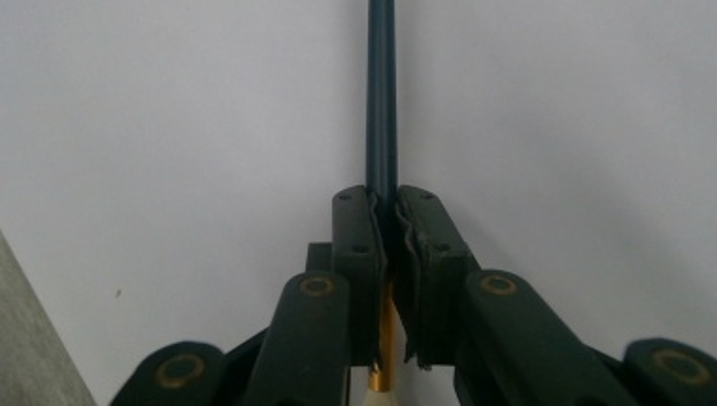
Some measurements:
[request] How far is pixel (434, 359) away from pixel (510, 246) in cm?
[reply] 5 centimeters.
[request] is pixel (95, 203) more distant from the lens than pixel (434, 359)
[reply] Yes.
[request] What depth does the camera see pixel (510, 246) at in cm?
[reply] 11 centimeters.
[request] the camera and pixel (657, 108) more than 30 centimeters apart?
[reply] No.
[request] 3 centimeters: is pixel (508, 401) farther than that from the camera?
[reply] Yes.
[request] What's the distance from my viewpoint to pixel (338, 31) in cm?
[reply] 12 centimeters.
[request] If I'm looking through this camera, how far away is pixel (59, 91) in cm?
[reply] 13 centimeters.
